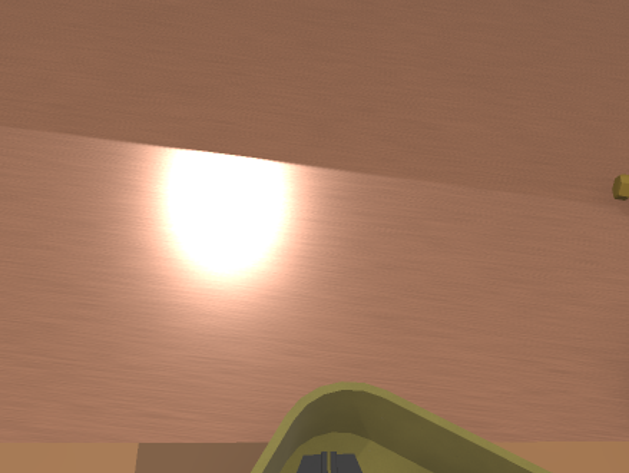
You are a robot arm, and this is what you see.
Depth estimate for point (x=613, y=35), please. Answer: Estimated at 64.2 centimeters.
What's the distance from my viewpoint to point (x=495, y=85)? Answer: Depth: 57.1 centimeters.
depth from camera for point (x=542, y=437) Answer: I'd estimate 37.1 centimeters.
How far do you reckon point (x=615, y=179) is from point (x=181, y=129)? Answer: ~30.0 centimeters
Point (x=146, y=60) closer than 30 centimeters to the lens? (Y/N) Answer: N
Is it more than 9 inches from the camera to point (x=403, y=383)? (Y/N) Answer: Y
